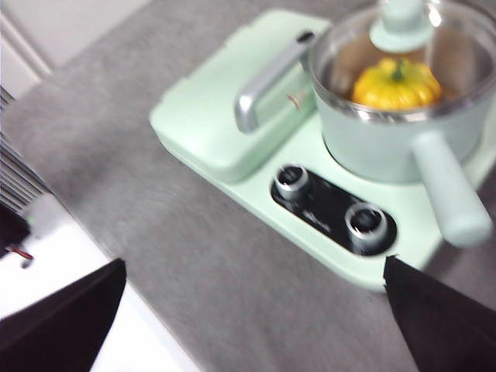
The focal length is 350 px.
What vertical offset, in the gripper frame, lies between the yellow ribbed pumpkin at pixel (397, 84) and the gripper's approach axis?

up: 0.040 m

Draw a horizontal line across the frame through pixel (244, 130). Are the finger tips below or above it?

below

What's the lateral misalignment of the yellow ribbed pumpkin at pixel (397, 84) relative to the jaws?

right: 0.135 m

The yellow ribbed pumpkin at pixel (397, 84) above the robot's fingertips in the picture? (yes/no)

yes

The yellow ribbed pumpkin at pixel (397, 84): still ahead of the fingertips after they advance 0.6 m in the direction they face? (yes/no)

no

